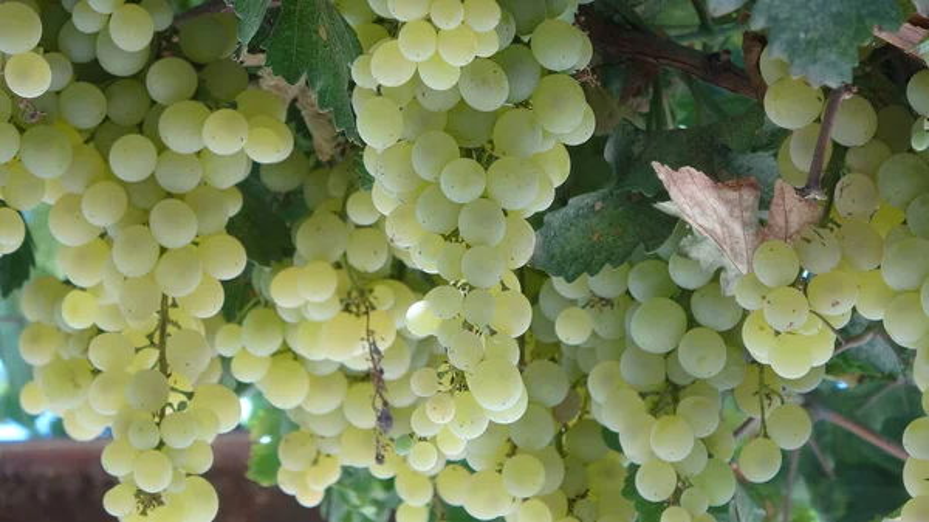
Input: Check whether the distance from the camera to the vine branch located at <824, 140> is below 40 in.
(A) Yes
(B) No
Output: A
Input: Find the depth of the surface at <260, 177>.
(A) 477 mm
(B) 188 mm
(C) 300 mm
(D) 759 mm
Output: D
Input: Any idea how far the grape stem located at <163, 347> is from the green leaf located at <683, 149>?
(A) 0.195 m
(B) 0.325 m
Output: A
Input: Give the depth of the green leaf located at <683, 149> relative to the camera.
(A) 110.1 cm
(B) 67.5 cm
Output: B
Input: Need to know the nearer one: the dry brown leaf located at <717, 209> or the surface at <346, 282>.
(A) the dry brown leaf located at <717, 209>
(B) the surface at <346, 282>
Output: A
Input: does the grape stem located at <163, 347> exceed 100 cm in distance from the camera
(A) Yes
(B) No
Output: B
